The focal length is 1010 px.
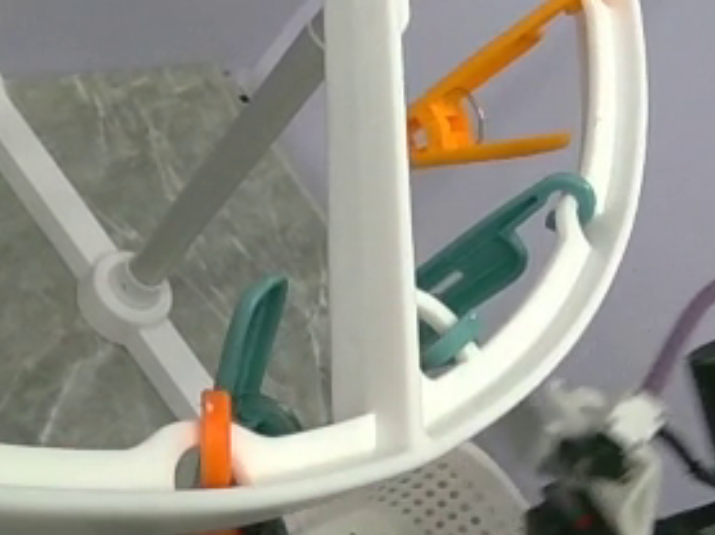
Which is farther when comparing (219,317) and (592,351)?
(592,351)

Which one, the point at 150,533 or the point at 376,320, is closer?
the point at 150,533

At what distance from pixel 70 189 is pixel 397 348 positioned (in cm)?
56.7

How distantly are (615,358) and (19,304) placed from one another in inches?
17.97

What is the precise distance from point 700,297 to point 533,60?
0.711 feet

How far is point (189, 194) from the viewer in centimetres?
58.2

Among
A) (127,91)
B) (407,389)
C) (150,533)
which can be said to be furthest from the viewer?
(127,91)

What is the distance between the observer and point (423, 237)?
2.899 ft

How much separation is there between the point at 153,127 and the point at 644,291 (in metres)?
0.396

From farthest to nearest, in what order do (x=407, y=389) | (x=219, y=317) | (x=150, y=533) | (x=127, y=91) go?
(x=127, y=91) → (x=219, y=317) → (x=407, y=389) → (x=150, y=533)

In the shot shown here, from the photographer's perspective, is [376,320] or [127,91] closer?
[376,320]

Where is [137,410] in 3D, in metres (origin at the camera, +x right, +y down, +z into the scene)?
(-0.140, 0.090, 0.624)

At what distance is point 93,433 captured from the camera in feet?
1.944

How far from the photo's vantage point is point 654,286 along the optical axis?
0.779 meters

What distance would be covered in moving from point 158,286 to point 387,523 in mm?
230

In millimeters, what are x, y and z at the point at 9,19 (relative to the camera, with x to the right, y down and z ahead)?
(-232, -164, 675)

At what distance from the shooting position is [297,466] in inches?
5.12

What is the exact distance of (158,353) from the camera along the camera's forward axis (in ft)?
2.092

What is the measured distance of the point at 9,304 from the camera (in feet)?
1.996

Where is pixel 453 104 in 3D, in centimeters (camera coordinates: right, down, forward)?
(2.5, -4.3, 28.7)

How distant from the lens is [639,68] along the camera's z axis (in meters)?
0.245

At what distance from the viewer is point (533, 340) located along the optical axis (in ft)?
0.585

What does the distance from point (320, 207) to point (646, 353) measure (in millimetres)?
294
